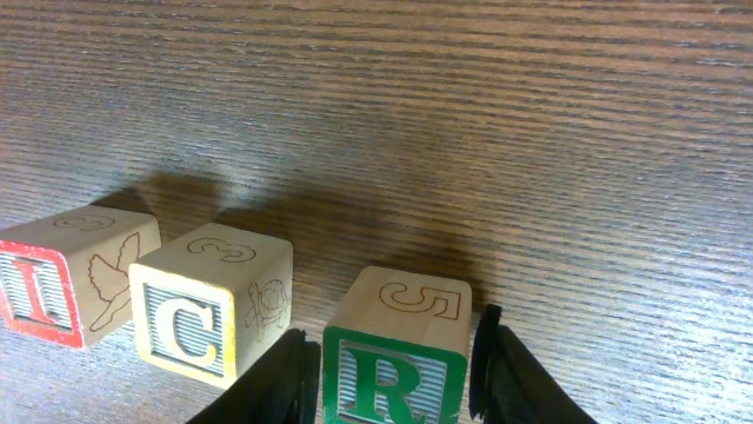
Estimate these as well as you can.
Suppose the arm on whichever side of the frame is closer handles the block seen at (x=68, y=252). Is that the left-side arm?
Yes
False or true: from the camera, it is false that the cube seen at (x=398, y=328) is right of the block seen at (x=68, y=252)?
False
